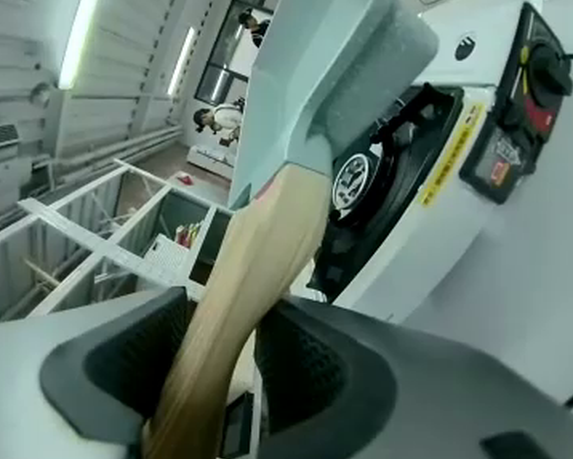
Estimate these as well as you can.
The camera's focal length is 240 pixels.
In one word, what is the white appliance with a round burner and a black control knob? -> Stove
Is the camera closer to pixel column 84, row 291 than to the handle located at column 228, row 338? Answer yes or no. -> no
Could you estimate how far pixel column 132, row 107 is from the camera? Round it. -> 2.8 m
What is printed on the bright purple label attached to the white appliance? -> The label on the white appliance is yellow rather than purple.
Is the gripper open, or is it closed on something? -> Closed on a wooden handle
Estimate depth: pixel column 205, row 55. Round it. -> 3.3 m
